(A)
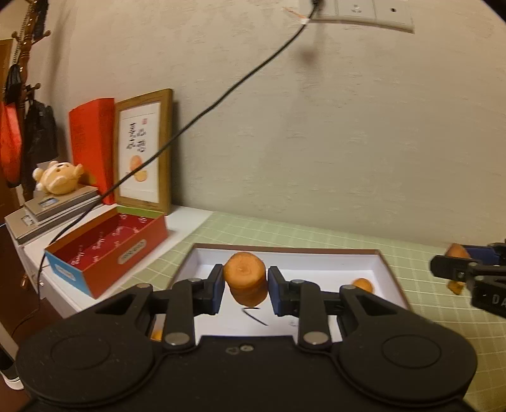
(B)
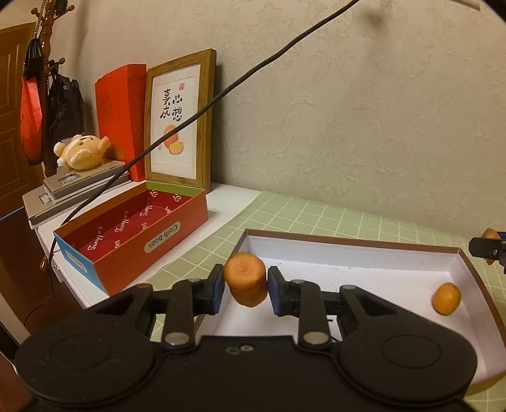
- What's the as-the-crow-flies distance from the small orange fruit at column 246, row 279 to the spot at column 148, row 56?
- ~0.779m
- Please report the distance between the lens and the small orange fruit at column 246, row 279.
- ~0.145m
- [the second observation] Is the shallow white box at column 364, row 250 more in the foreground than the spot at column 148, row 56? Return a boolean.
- True
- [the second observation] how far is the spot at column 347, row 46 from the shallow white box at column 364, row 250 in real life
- ~0.378m
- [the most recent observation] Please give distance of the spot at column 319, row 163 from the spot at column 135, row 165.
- ~0.533m
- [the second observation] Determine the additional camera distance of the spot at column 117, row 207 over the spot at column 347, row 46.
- ~0.099m
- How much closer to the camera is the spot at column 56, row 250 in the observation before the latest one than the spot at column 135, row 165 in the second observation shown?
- 0.280m
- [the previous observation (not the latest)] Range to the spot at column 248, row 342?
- ~0.060m
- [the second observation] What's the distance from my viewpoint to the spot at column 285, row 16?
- ~0.364m
